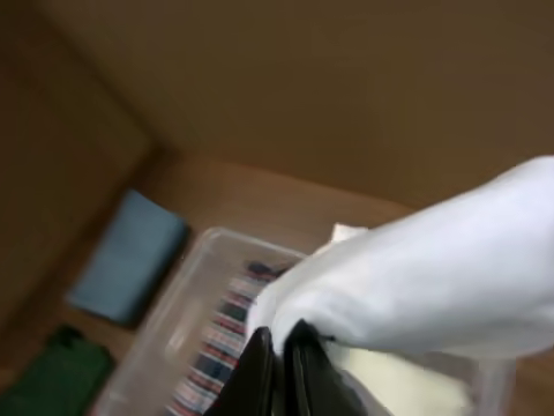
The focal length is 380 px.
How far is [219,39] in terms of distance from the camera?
0.48 m

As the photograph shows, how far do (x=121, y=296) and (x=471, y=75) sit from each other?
61.2 centimetres

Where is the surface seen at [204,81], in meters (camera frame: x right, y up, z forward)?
(-0.112, 0.198, 0.589)

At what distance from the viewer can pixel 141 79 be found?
69.7 centimetres

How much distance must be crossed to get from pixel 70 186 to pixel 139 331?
38.7cm

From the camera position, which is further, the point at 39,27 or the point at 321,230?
the point at 39,27

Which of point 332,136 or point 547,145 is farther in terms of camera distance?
point 332,136

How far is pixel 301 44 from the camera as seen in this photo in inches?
16.08

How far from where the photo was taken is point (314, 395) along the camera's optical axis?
6.2cm

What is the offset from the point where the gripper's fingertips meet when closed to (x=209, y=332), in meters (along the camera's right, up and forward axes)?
(-0.091, -0.127, 0.396)

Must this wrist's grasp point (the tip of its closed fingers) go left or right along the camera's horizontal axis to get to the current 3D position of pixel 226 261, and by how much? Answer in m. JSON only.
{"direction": "left", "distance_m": 0.076}

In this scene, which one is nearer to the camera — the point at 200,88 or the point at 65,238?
the point at 200,88

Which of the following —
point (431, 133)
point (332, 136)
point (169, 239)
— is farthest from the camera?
point (169, 239)

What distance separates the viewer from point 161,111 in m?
0.78

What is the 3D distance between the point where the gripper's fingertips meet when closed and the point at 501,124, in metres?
0.36

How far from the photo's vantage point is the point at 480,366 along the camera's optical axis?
39.1 cm

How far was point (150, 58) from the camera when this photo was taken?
24.22 inches

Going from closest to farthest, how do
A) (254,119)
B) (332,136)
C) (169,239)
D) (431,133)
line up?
(431,133) → (332,136) → (254,119) → (169,239)

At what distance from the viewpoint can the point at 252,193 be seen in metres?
0.73

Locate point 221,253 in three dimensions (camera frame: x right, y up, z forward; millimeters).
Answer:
(-80, -65, 542)

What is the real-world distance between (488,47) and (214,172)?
60.2 cm

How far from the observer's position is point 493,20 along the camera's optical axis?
0.28 metres

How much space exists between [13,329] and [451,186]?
0.85 meters

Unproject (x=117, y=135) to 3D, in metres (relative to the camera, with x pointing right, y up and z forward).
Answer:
(-0.376, 0.170, 0.893)

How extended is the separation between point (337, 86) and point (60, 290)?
693mm

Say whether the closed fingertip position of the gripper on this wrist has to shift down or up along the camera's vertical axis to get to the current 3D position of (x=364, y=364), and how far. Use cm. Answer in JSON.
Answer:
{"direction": "down", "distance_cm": 14.7}

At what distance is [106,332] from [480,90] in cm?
67.8
